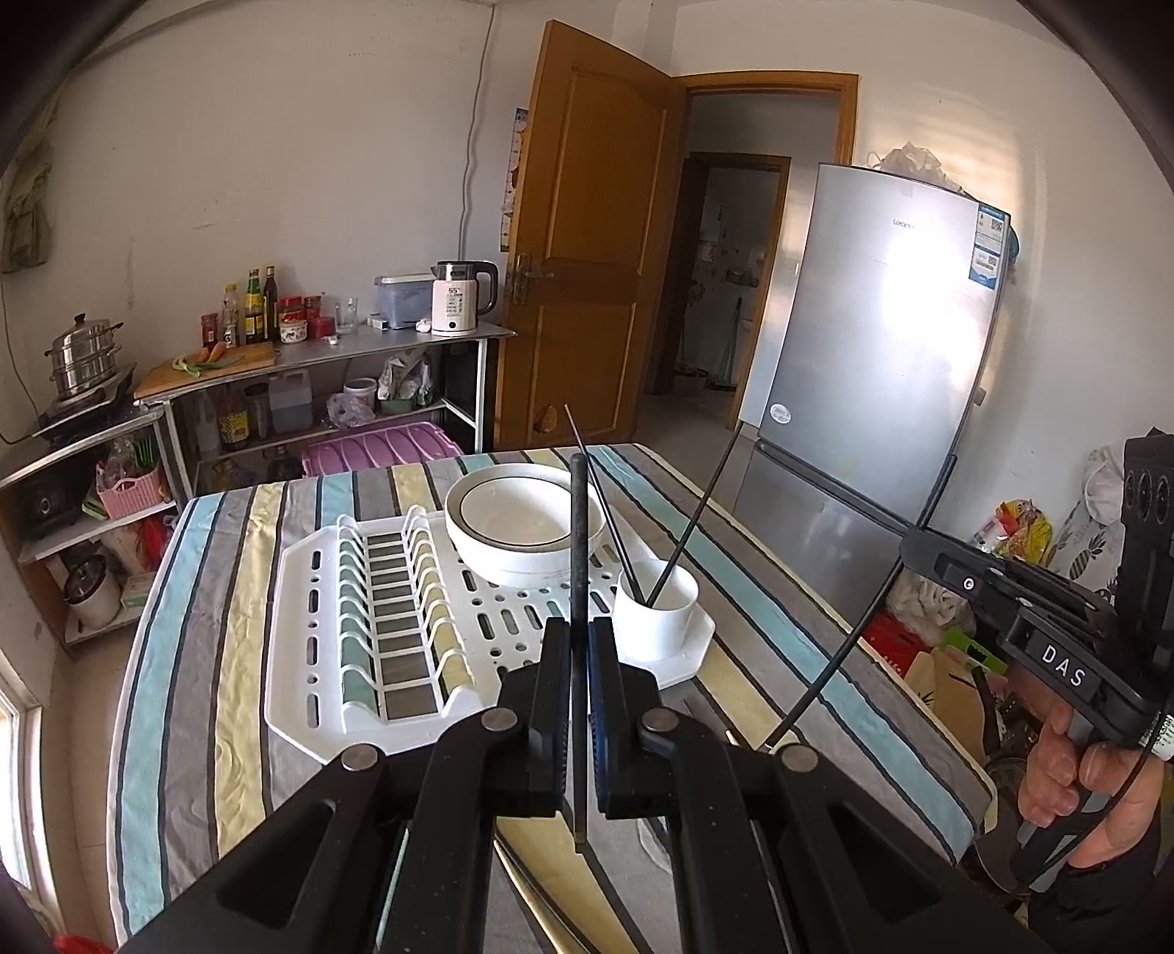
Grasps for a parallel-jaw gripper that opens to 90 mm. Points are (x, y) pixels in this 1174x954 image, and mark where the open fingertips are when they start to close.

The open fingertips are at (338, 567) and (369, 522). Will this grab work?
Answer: Yes

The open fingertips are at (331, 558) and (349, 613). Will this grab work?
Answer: No

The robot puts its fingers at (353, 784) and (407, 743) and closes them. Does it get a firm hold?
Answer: No

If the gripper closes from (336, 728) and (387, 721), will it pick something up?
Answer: Yes

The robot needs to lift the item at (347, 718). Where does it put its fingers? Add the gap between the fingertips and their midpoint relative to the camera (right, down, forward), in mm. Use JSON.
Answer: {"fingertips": [[337, 744], [387, 705]], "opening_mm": 51, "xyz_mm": [-156, 151, 271]}

